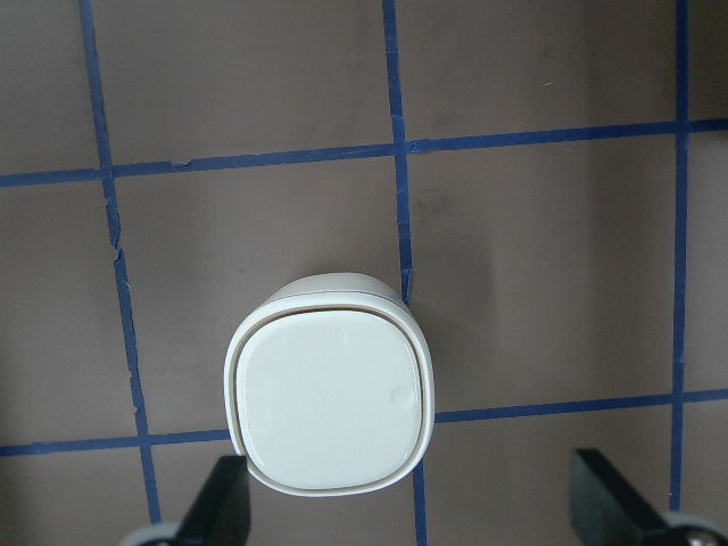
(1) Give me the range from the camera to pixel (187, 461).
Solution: 47.2 centimetres from the camera.
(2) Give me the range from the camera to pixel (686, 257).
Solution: 45.1 centimetres from the camera.
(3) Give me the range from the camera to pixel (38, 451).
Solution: 46.8 centimetres from the camera.
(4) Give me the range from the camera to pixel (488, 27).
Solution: 41.9 centimetres from the camera.
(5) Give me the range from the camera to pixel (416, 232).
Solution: 44.4 centimetres from the camera.
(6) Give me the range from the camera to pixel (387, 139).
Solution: 43.2 centimetres from the camera.
